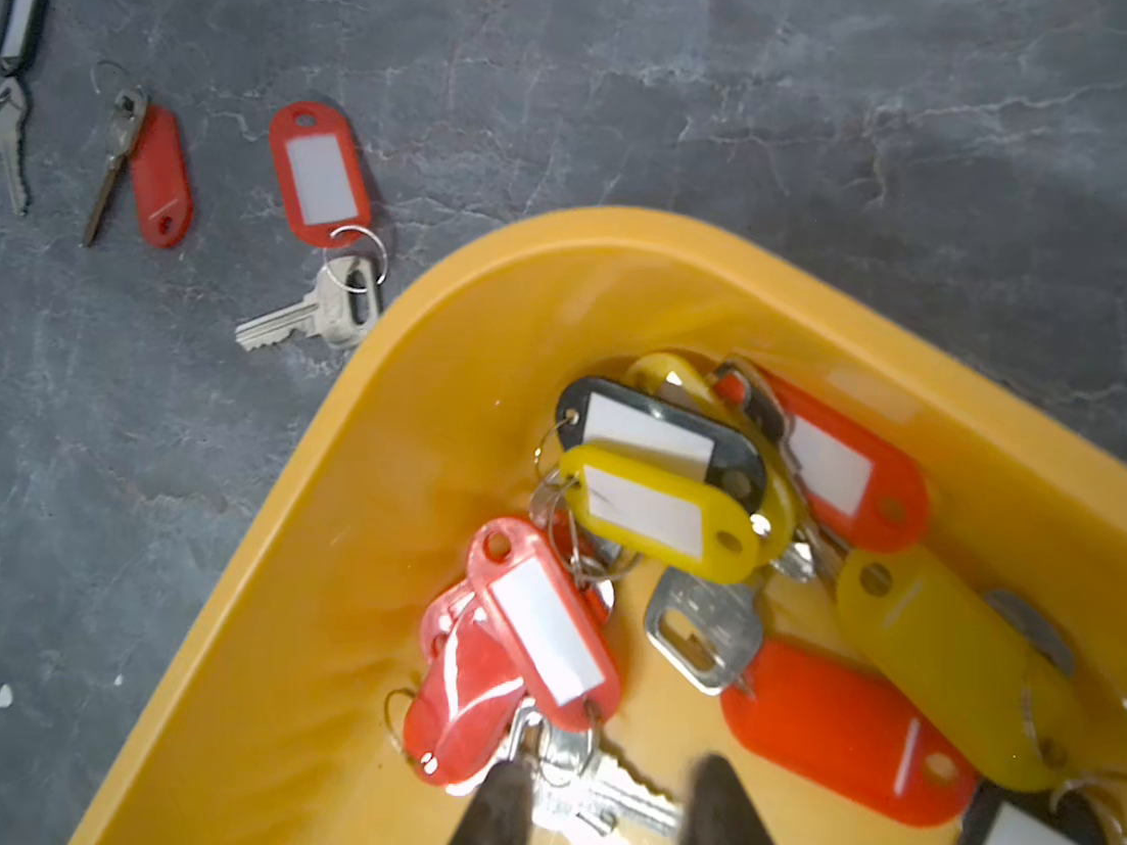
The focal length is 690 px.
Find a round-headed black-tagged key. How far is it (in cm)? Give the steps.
Position in the image: (604, 415)
Endpoints: (558, 404), (768, 476)
Apparent size = sqrt((768 - 558)^2 + (476 - 404)^2) = 222 px
Actual size: about 4.7 cm
Depth = focal length * actual size / apparent size = 690 * 4.7 / 222 = 14.6 cm
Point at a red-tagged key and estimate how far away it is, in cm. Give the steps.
Position in the image: (815, 716)
Endpoints: (826, 787), (878, 677)
Apparent size = sqrt((878 - 826)^2 + (787 - 677)^2) = 122 px
Actual size: about 2.3 cm
Depth = focal length * actual size / apparent size = 690 * 2.3 / 122 = 13.0 cm
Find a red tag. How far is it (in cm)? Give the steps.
Position in the image: (318, 168)
Endpoints: (280, 184), (359, 165)
Apparent size = sqrt((359 - 280)^2 + (184 - 165)^2) = 81 px
Actual size: about 2.2 cm
Depth = focal length * actual size / apparent size = 690 * 2.2 / 81 = 18.7 cm
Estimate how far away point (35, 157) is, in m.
0.257
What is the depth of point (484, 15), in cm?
19.5
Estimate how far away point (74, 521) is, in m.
0.228
